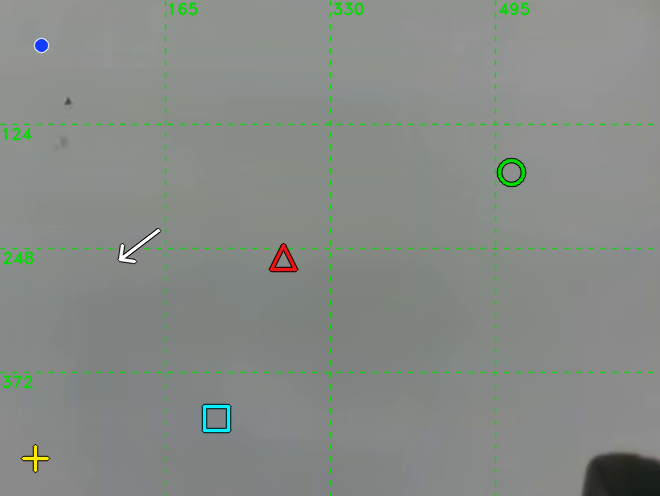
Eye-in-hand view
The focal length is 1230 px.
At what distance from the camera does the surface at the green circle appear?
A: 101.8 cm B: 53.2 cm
B
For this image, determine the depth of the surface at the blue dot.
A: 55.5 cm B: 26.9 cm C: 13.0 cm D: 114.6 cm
A
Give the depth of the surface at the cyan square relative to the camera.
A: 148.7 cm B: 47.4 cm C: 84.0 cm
B
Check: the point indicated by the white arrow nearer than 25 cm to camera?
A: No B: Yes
A
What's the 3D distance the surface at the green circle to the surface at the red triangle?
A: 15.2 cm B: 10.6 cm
B
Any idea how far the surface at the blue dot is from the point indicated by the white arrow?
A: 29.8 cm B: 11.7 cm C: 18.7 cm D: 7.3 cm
B
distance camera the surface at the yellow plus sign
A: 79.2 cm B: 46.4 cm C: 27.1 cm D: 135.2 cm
B
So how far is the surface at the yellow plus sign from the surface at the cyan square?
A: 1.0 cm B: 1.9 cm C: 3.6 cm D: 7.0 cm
D
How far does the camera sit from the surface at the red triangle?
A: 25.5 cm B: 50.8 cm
B
